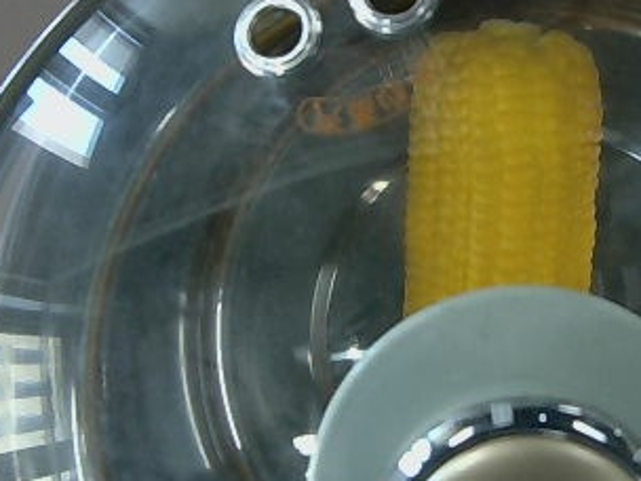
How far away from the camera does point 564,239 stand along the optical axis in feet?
0.771

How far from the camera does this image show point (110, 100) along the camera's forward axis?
21.5 cm

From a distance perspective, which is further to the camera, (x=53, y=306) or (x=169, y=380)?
(x=169, y=380)

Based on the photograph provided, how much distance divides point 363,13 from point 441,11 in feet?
0.067

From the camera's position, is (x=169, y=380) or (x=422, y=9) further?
(x=169, y=380)

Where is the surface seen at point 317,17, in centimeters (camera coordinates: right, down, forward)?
(-0.1, -5.0, 21.8)

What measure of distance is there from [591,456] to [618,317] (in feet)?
0.099

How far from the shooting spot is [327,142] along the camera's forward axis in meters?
0.259

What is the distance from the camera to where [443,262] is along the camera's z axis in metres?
0.241

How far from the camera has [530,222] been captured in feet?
0.763

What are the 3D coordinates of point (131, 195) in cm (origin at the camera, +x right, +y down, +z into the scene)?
(-4.3, -1.1, 23.1)

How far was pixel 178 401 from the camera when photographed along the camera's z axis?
258 millimetres

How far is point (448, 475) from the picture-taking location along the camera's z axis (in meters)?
0.137

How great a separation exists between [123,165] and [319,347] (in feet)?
0.290

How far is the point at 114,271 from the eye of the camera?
236 millimetres

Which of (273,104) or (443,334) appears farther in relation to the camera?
(273,104)

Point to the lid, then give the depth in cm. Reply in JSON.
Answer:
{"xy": [85, 306], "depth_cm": 23.3}

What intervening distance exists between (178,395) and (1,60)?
0.534 feet
